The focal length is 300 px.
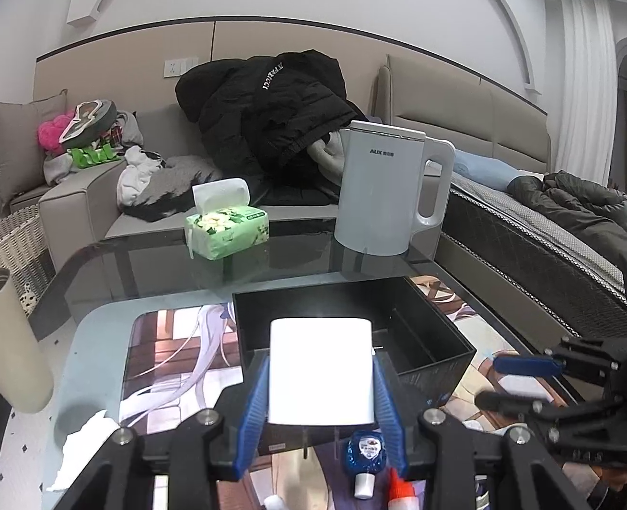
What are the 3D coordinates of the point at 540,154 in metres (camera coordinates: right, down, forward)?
(1.975, -0.955, 1.917)

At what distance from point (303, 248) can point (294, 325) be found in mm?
404

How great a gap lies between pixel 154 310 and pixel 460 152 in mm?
1549

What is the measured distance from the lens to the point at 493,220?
93.6cm

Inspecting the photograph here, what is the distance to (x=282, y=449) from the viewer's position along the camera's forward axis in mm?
186

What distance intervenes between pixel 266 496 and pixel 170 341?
19.6 cm

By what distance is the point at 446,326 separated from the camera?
0.758 ft

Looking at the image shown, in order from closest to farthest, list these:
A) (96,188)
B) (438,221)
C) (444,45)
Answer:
(438,221)
(96,188)
(444,45)

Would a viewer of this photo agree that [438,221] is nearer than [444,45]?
Yes

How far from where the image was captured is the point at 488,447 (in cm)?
5.8

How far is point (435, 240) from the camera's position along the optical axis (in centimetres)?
107.7

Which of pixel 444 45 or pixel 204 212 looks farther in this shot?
pixel 444 45

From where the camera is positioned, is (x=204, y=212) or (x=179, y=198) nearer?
(x=204, y=212)

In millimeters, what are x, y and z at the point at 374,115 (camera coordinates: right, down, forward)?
(333, -786, 1498)

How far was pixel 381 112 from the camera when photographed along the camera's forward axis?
1.442 meters

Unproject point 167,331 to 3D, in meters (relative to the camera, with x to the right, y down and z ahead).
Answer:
(-0.168, 0.084, 0.300)

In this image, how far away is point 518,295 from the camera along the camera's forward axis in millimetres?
839

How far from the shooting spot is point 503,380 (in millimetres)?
256

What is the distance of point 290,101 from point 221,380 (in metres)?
0.919

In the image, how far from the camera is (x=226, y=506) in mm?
142

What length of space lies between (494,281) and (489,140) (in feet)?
4.223

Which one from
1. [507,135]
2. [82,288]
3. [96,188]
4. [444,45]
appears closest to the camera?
[82,288]

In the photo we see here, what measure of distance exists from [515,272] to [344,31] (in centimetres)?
145.4
